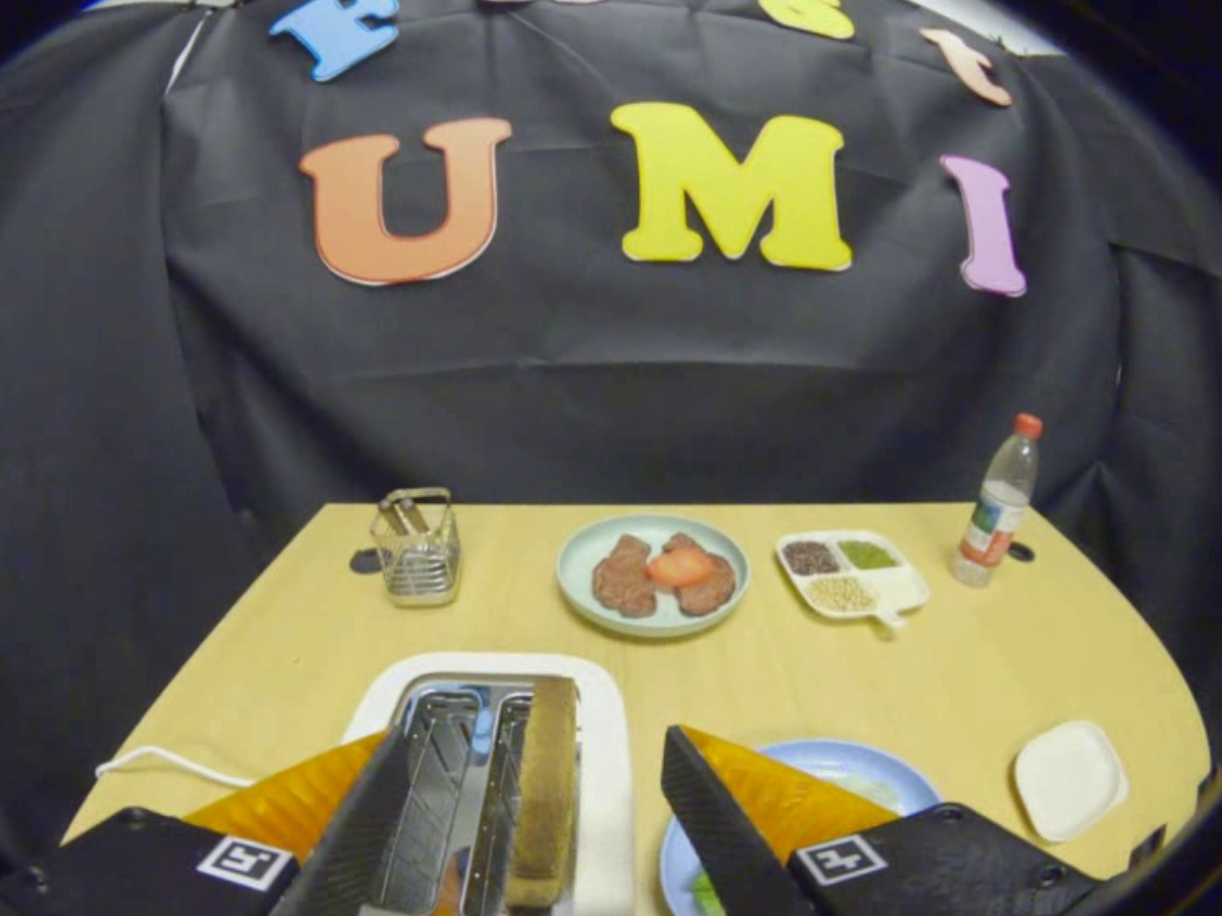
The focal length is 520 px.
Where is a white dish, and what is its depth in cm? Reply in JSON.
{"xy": [646, 526], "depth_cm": 61.7}
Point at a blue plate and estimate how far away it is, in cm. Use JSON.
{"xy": [840, 761], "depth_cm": 29.1}
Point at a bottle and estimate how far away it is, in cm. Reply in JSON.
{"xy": [992, 530], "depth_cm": 43.5}
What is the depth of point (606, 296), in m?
0.683
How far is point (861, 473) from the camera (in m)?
0.787
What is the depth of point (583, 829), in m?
0.153
